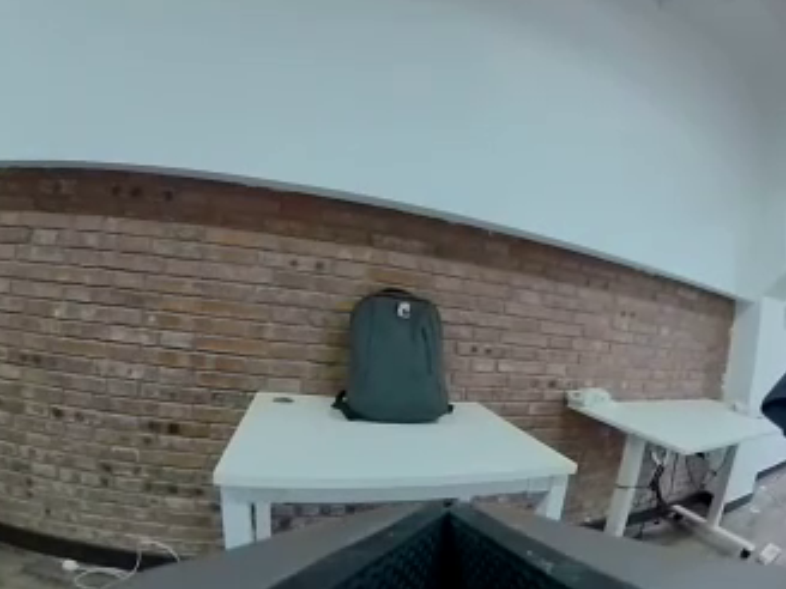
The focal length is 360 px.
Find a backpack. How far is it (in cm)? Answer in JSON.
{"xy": [396, 357], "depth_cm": 101.4}
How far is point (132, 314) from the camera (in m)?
0.966
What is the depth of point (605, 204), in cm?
134.2
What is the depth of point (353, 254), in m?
1.191
